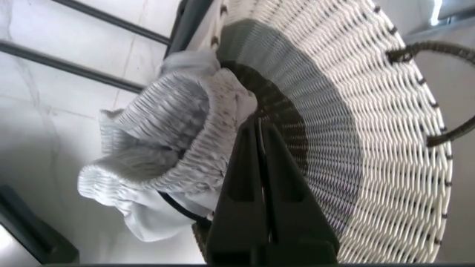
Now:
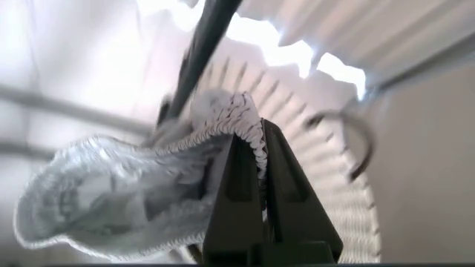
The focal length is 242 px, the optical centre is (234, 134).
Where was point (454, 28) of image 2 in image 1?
out of view
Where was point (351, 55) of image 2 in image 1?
out of view
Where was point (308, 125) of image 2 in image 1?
[391, 57]
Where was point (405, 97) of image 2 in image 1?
out of view
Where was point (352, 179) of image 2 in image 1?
[432, 143]
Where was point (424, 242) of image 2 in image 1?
[461, 206]
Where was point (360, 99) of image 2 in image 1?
[433, 24]
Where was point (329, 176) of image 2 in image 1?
[396, 133]
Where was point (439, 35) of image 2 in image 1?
out of view
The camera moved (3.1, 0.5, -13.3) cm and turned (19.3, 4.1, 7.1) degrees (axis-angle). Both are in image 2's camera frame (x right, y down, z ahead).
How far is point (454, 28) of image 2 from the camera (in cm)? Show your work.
Same point in image 1: out of view, so can't triangulate
Depth by eye ~ 94.2 cm
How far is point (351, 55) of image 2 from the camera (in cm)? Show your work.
Same point in image 1: out of view, so can't triangulate
Depth by eye ~ 115.4 cm
